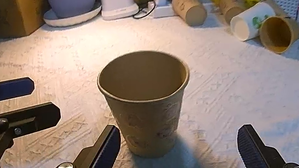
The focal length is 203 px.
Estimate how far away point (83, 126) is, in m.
0.211
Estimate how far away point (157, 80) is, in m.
0.195
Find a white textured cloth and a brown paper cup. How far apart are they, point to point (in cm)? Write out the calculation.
White textured cloth: pixel (247, 95), depth ~ 25.8 cm
Brown paper cup: pixel (145, 104), depth ~ 13.3 cm
Offset across the image ~ 11.4 cm
Depth offset = 25.8 - 13.3 = 12.5 cm
Total distance = sqrt(offset across the image**2 + depth offset**2) = sqrt(11.4**2 + 12.5**2) = 16.9 cm
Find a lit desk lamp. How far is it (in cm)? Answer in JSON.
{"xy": [115, 0], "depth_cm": 51.5}
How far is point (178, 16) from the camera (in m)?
0.515
